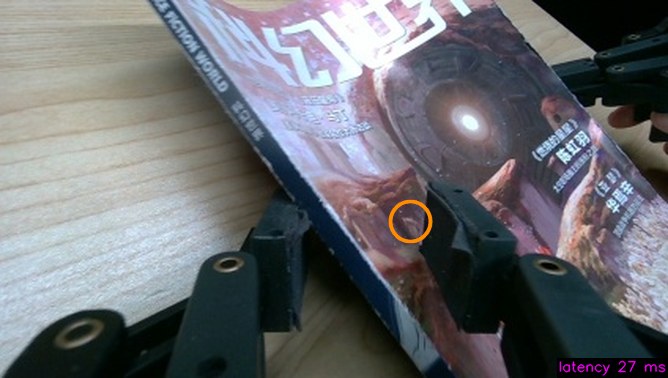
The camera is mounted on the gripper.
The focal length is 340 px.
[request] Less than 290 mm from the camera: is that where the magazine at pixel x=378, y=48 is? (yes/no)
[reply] Yes
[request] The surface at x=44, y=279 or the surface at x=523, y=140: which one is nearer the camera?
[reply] surface at x=44, y=279
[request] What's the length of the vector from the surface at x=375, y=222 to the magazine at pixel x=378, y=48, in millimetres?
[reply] 107
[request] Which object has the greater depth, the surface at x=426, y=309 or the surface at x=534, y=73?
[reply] surface at x=534, y=73
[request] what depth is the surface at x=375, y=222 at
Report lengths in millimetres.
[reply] 100
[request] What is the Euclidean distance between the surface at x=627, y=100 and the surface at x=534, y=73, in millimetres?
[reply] 47
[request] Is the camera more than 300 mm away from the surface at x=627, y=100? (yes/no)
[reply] No
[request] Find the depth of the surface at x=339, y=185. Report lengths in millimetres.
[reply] 102
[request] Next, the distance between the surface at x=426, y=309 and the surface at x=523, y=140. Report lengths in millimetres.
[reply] 121
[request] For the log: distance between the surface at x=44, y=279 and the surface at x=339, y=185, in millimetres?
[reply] 77
